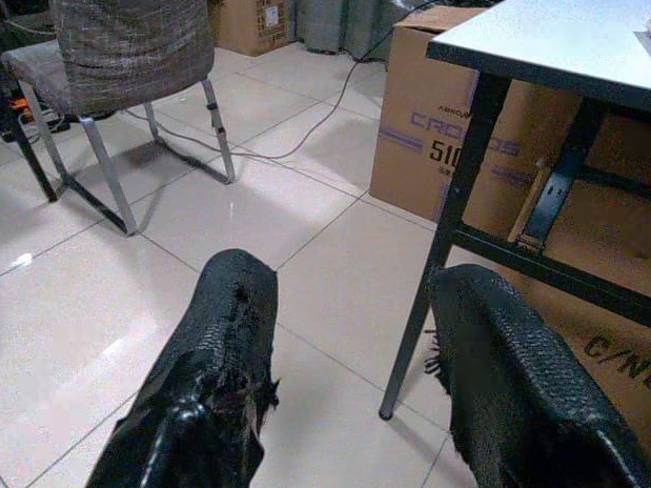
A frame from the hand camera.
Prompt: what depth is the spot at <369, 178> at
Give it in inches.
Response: 54.7

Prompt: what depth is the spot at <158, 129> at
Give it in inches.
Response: 63.1

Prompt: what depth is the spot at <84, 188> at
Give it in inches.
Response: 51.0

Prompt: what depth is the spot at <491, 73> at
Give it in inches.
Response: 15.0

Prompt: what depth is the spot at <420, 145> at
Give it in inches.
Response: 44.4

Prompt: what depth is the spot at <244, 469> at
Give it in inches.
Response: 2.6

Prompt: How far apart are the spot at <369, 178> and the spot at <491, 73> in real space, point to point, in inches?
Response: 39.8

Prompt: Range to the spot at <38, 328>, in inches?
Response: 38.3

